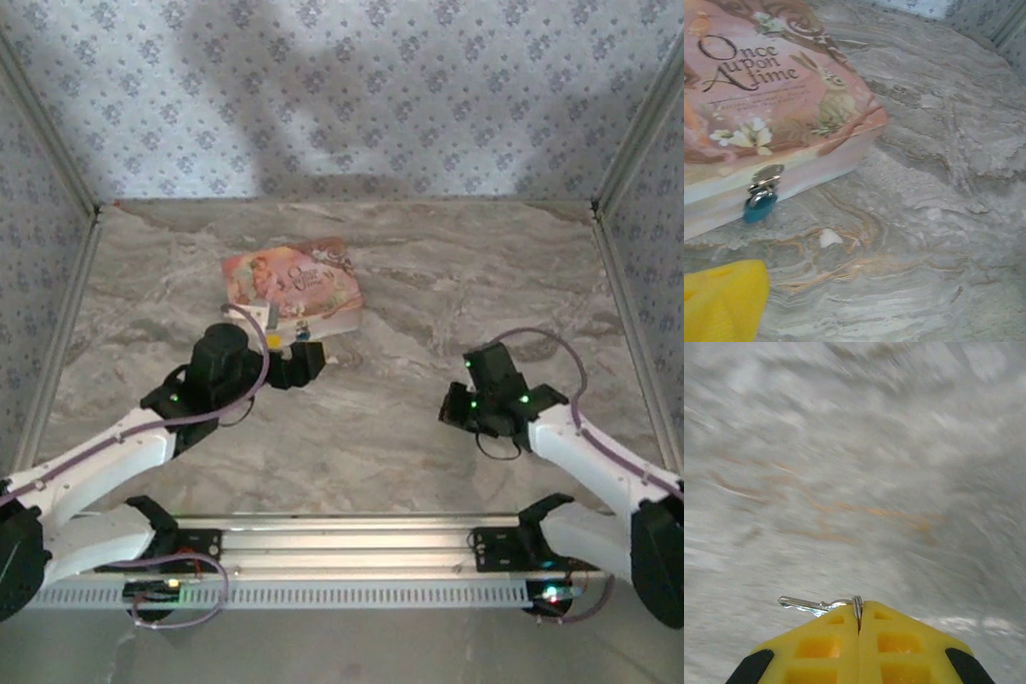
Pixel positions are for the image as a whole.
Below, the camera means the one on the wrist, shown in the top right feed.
### What up/down adjustment of the end effector, in its own frame, centers it on the pink box located at 769,91 (millimetres)?
To bring the jaws onto the pink box located at 769,91 vertically in the wrist view, the gripper should travel 33mm up.

### How far does the hand have to reach forward to get level with the metal clasp located at 766,177 (millimetres)?
Measured along the approach axis, the fingertips are short of the metal clasp located at 766,177 by 104mm.

### Does the padlock located at 760,207 lie closer than 110mm to the tips of the claw?
no

### What's the approach distance from the fingertips to the pink box located at 769,91 (millimetres)?
Projected onto the approach axis, the distance from the fingertips to the pink box located at 769,91 comes to 152mm.

### Looking at the image, how far left or right of the fingertips is the pink box located at 769,91 (millimetres)?
The TCP must translate sideways to align with the pink box located at 769,91, by 100mm left.

